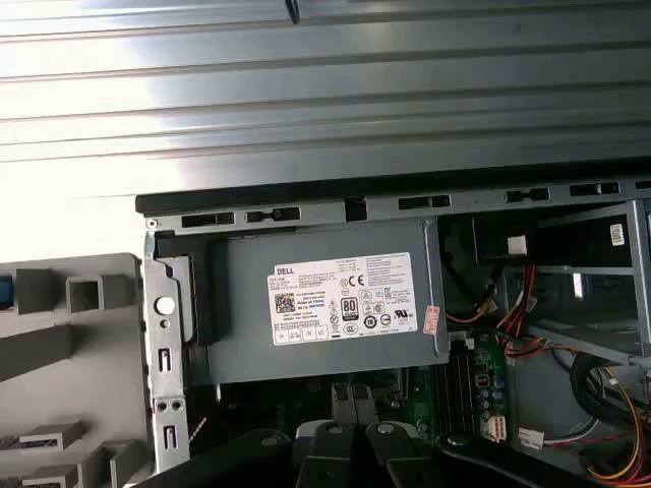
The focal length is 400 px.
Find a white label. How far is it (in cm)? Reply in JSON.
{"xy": [349, 297], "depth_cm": 21.5}
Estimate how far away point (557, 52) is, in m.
0.386
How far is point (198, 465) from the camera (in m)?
0.095
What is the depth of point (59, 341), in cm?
34.6
